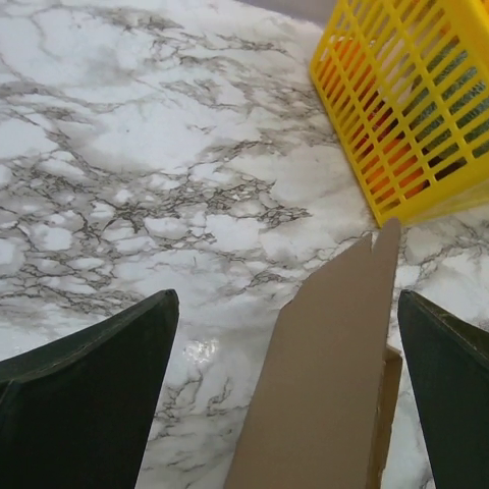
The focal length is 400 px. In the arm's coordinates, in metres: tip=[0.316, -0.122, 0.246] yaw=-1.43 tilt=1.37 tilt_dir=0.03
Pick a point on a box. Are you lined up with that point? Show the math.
Box: pixel (319, 417)
Where the gripper would land if lowered vertically: (172, 382)
Gap right in the picture ~ 0.067 m
Gap up in the picture ~ -0.033 m
Picture right, in the arm's axes = (cos(yaw), sin(yaw)) = (cos(-1.43), sin(-1.43)) = (0.140, -0.990)
Picture up, in the arm's axes = (-sin(yaw), cos(yaw)) = (0.990, 0.140)
Move = gap right * picture right + gap up * picture up = 0.067 * (0.140, -0.990) + (-0.033) * (0.990, 0.140) = (-0.023, -0.071) m
Target = tip + move = (0.316, -0.122) + (-0.023, -0.071) = (0.293, -0.193) m
Distance to move = sqrt((-0.023)**2 + (-0.071)**2) = 0.075 m
Lined up (within 0.02 m)? 0.075 >= 0.02, so no
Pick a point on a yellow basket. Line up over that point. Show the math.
Yellow basket: pixel (446, 127)
Where the gripper would land if lowered vertically: (172, 382)
Gap right in the picture ~ 0.192 m
Gap up in the picture ~ 0.220 m
Picture right, in the arm's axes = (cos(yaw), sin(yaw)) = (cos(-1.43), sin(-1.43)) = (0.140, -0.990)
Picture up, in the arm's axes = (-sin(yaw), cos(yaw)) = (0.990, 0.140)
Move = gap right * picture right + gap up * picture up = 0.192 * (0.140, -0.990) + 0.220 * (0.990, 0.140) = (0.245, -0.159) m
Target = tip + move = (0.316, -0.122) + (0.245, -0.159) = (0.561, -0.281) m
Distance to move = sqrt(0.245**2 + (-0.159)**2) = 0.292 m
Lined up before moving (within 0.02 m)? 0.292 >= 0.02, so no
